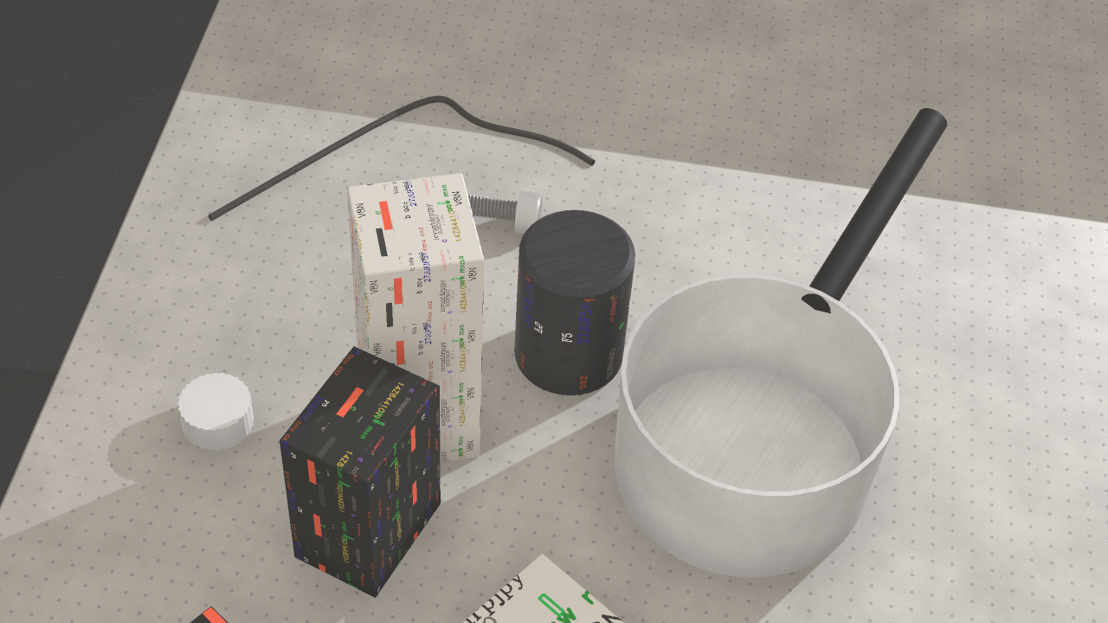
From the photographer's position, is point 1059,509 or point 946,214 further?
point 946,214

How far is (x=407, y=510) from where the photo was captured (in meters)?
1.040

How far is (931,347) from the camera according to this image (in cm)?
120.0

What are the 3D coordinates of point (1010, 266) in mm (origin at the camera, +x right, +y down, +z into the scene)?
(331, -33, 1252)

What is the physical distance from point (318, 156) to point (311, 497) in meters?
0.361

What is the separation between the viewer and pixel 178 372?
1156 millimetres

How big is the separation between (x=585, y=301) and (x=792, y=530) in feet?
0.622

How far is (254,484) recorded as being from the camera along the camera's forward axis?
110.2 cm

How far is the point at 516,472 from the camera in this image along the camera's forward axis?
1117 millimetres

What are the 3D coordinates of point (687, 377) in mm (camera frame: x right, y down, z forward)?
(90, 45, 1168)

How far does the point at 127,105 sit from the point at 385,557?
5.617ft

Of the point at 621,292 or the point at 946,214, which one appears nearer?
the point at 621,292

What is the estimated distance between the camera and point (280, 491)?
109.9cm

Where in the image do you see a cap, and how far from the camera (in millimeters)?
[215,411], 1109 millimeters

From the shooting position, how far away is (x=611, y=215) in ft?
4.151

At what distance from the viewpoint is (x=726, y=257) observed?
124.4cm

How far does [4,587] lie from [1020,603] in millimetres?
622

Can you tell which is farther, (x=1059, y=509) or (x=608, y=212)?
(x=608, y=212)
